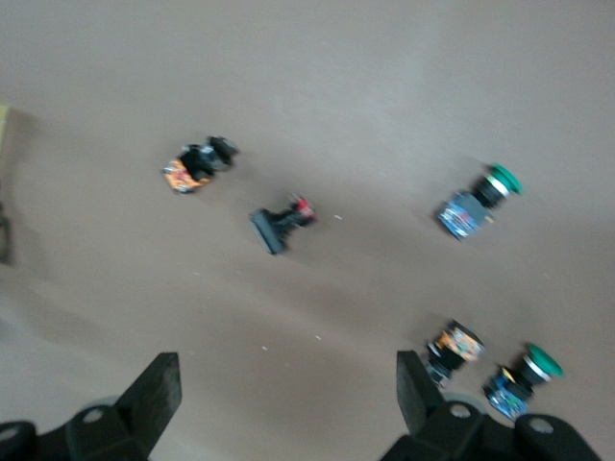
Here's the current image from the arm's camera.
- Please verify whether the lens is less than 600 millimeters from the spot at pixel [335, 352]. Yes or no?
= Yes.
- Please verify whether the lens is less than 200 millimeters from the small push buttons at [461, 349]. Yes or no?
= No.
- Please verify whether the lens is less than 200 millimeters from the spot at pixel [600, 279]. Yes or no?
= No.
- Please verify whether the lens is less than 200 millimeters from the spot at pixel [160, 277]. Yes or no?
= No.
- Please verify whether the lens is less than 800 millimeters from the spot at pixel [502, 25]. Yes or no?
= Yes.
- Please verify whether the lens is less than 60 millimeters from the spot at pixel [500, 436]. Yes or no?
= No.
